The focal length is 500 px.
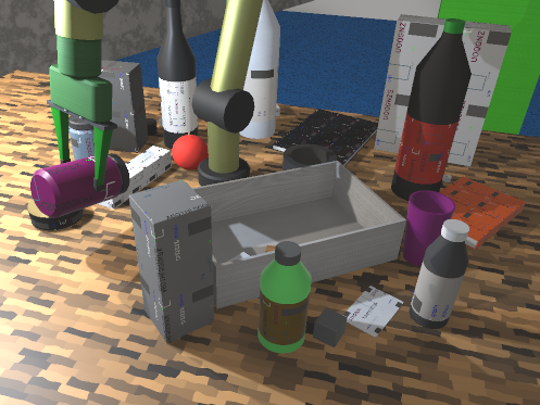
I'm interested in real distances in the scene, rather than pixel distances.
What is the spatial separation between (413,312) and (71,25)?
0.571 metres

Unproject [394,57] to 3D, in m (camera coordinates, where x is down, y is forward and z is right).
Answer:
(-0.285, 1.008, 0.245)

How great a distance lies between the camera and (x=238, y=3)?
2.664 ft

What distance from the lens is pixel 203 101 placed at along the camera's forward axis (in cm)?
87.0

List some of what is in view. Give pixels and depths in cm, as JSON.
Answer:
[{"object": "bottle", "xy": [176, 77], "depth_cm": 99.5}, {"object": "box", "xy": [174, 257], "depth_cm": 56.9}]

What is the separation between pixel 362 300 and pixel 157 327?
287 mm

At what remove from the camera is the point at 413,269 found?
777mm

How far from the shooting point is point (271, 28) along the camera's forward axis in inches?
40.31

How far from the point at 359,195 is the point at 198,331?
14.42 inches

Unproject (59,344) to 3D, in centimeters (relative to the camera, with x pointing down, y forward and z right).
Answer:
(18.0, 62.0, -26.6)

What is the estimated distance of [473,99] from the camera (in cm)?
100.0

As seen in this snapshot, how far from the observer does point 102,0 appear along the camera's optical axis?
0.605 metres

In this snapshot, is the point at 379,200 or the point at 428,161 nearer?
the point at 379,200

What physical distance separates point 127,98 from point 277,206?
0.379 m

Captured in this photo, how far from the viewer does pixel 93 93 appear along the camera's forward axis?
0.637 meters

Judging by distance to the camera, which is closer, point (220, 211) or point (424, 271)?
point (424, 271)

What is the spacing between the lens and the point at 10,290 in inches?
27.44
